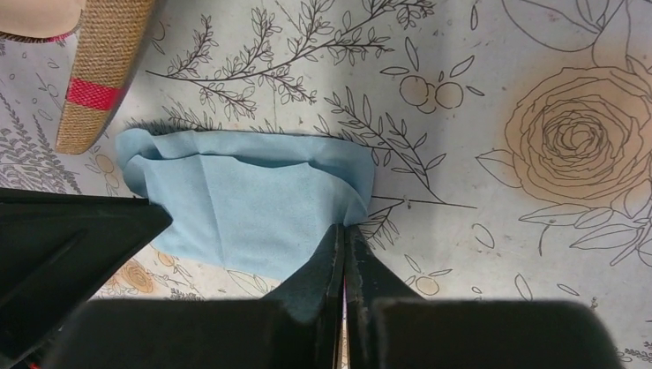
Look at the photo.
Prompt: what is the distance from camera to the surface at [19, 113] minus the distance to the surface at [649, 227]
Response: ~12 cm

